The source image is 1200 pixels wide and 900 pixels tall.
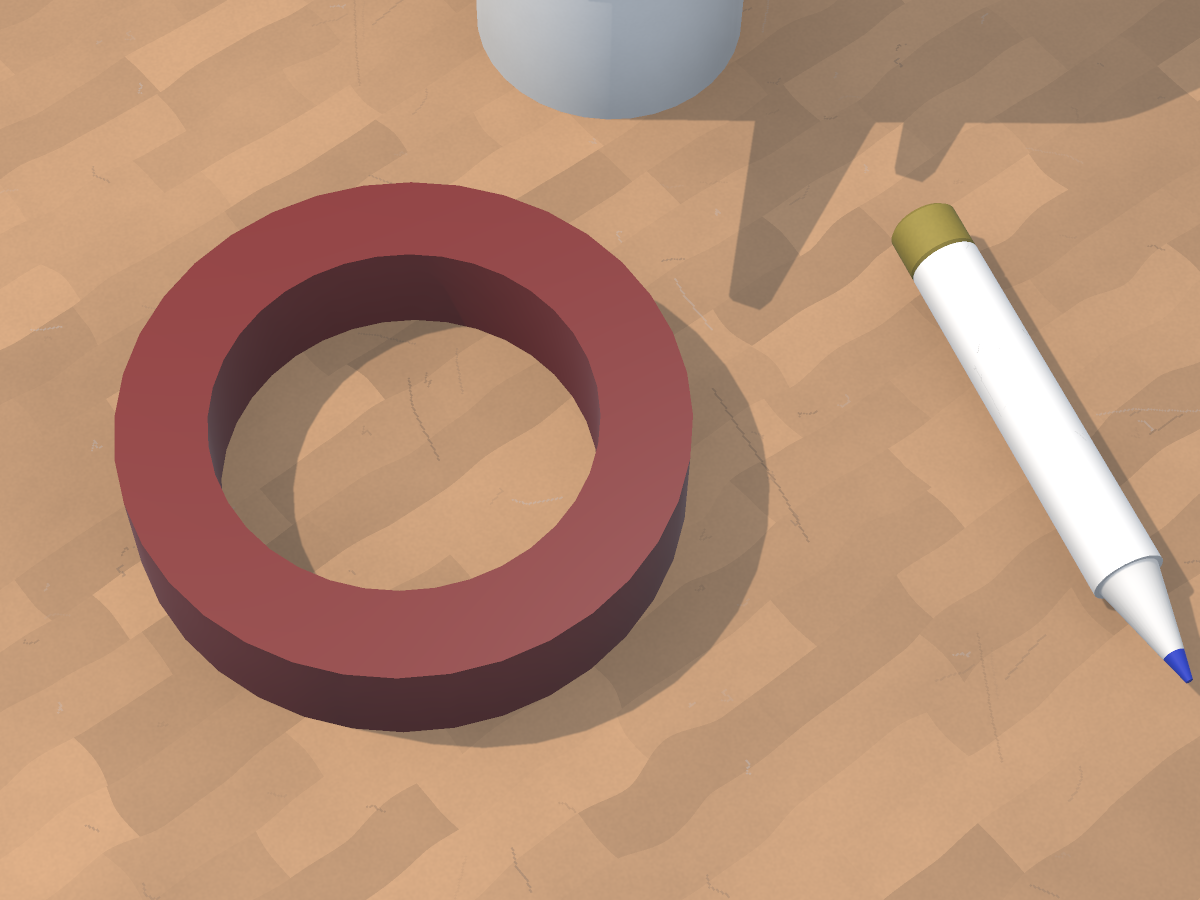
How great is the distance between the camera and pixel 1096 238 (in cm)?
54.2

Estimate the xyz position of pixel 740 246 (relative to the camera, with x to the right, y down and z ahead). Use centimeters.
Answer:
(3.0, -4.4, 53.9)

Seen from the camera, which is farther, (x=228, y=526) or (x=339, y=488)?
(x=339, y=488)

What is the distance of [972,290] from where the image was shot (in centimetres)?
51.7

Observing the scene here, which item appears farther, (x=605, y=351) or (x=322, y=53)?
(x=322, y=53)

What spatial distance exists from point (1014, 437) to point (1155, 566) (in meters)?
0.039

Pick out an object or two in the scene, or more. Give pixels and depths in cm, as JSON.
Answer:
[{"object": "marker", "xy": [1040, 426], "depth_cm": 50.1}]

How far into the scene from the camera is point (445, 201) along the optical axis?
0.515 meters

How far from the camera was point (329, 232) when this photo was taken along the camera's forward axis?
510 mm

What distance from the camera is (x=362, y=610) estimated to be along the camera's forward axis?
0.467 metres

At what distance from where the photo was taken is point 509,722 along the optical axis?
482 millimetres

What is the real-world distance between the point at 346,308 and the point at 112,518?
0.211ft

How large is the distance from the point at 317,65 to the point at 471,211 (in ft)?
0.235

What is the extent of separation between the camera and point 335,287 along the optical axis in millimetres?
512

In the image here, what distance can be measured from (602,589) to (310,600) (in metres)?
0.054

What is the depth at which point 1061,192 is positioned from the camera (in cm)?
54.8

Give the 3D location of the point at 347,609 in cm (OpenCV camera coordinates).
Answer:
(-4.7, 3.0, 46.7)

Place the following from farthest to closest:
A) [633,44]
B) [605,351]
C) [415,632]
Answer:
1. [633,44]
2. [605,351]
3. [415,632]
